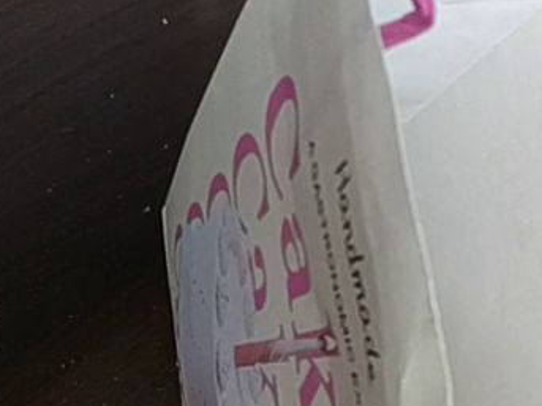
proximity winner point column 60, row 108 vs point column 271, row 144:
Point column 271, row 144
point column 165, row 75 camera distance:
385 mm
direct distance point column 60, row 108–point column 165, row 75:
81 mm
